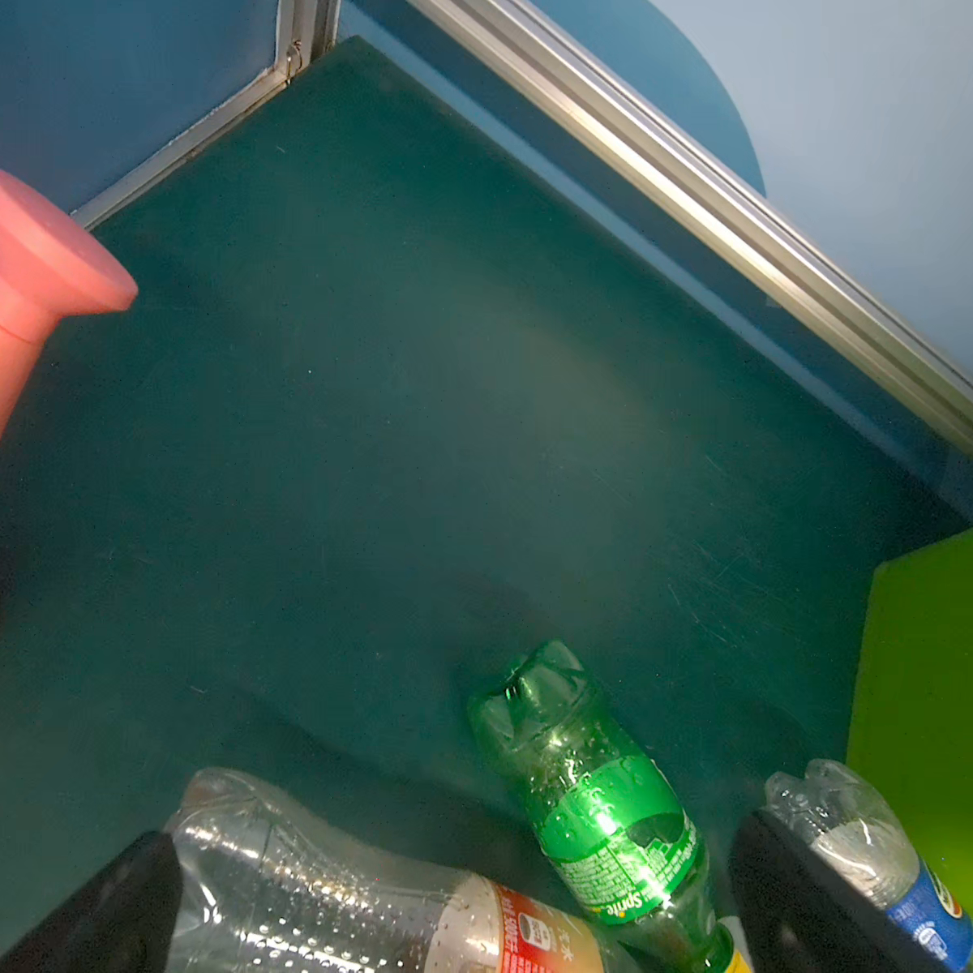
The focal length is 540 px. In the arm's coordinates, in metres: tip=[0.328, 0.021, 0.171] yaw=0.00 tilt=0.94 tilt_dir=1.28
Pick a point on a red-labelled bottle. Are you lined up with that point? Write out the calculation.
Red-labelled bottle: pixel (353, 893)
Going straight down, the gripper lands at: (305, 811)
Gap right in the picture ≈ 0.015 m
Gap up in the picture ≈ -0.025 m
Picture right, in the arm's axes = (cos(yaw), sin(yaw)) = (cos(0.00), sin(0.00)) = (1.000, 0.000)
Picture up, in the arm's axes = (-sin(yaw), cos(yaw)) = (0.000, 1.000)
Move = gap right × picture right + gap up × picture up = 0.015 × (1.000, 0.000) + (-0.025) × (0.000, 1.000) = (0.015, -0.025) m
Target = tip + move = (0.328, 0.021) + (0.015, -0.025) = (0.343, -0.004) m
Distance to move = √(0.015² + (-0.025)²) = 0.029 m
Lined up (within 0.02 m)? 0.029 ≥ 0.02, so no
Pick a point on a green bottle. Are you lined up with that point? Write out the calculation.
Green bottle: pixel (597, 809)
Going straight down, the gripper lands at: (305, 811)
Gap right in the picture ≈ 0.110 m
Gap up in the picture ≈ -0.001 m
Picture right, in the arm's axes = (cos(yaw), sin(yaw)) = (cos(0.00), sin(0.00)) = (1.000, 0.000)
Picture up, in the arm's axes = (-sin(yaw), cos(yaw)) = (0.000, 1.000)
Move = gap right × picture right + gap up × picture up = 0.110 × (1.000, 0.000) + (-0.001) × (0.000, 1.000) = (0.110, -0.001) m
Target = tip + move = (0.328, 0.021) + (0.110, -0.001) = (0.438, 0.020) m
Distance to move = √(0.110² + (-0.001)²) = 0.110 m
Lined up (within 0.02 m)? 0.110 ≥ 0.02, so no
